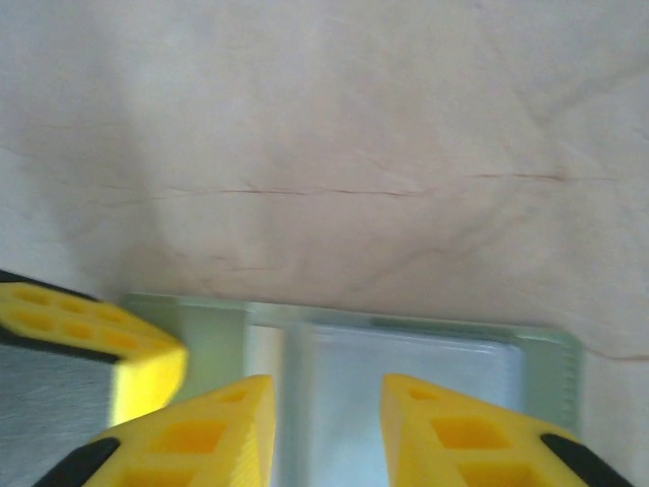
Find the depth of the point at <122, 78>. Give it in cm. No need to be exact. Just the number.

16

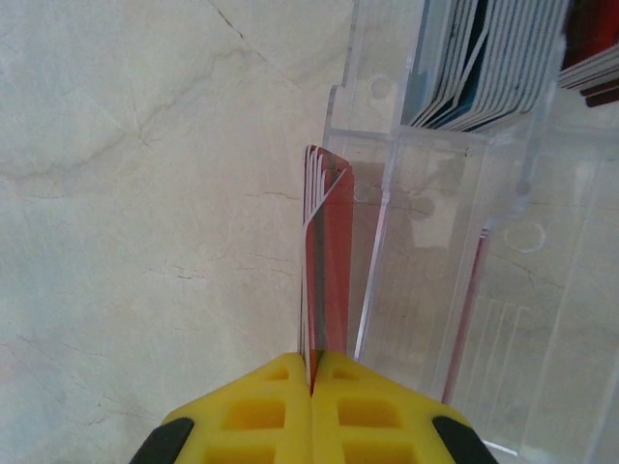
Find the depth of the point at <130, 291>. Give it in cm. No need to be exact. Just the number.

20

